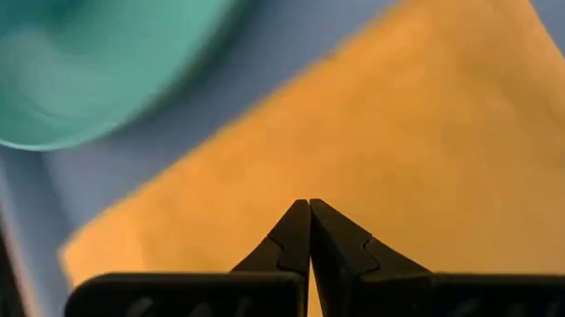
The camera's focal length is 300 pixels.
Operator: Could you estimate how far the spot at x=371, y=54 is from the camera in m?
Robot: About 0.118m from the camera.
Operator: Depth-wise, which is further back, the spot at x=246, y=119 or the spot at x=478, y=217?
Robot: The farther one is the spot at x=246, y=119.
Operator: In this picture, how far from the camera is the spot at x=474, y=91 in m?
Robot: Roughly 0.107m from the viewpoint.
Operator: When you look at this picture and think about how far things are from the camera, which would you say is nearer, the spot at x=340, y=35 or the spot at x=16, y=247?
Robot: Pretty sure it's the spot at x=340, y=35.
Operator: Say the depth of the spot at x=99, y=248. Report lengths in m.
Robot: The depth is 0.160m.
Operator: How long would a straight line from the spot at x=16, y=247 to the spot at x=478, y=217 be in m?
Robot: 0.236m
